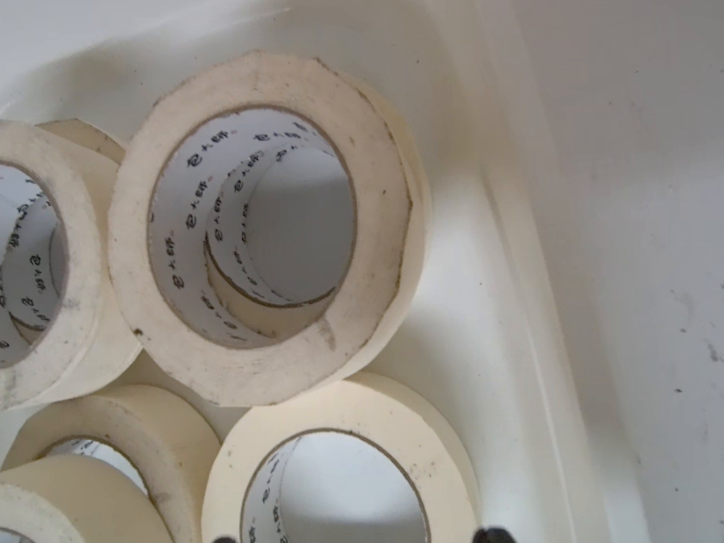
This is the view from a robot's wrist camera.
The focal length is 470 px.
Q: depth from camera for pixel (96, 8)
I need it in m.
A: roughly 0.237 meters
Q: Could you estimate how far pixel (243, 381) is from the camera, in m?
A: roughly 0.161 meters
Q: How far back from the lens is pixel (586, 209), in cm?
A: roughly 21.3 centimeters
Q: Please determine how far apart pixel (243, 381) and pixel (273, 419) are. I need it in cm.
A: roughly 4.2 centimeters
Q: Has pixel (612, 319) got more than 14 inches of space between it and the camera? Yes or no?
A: no
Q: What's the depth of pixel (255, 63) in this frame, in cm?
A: roughly 16.9 centimeters
